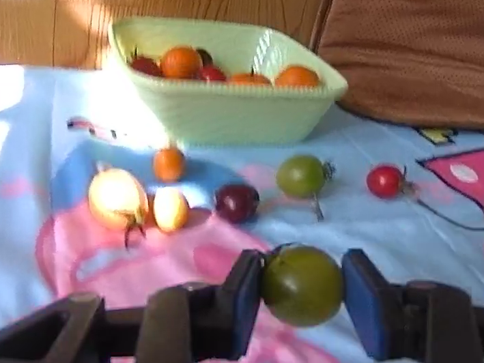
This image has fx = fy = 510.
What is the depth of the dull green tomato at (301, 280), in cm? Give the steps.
Real size ≈ 2.5 cm
Edge pixels: (298, 326), (305, 245)
Size in the image = √((305 − 298)² + (326 − 245)²) = 81 px
Distance = focal length × real size / size in the image = 510 × 2.5 / 81 = 15.7 cm
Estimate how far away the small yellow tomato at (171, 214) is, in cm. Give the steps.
Real size ≈ 2.5 cm
Edge pixels: (171, 186), (171, 232)
Size in the image = 232 − 186 = 46 px
Distance = focal length × real size / size in the image = 510 × 2.5 / 46 = 27.7 cm
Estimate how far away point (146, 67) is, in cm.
40.9
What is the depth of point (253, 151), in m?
0.37
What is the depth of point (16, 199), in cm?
25.6
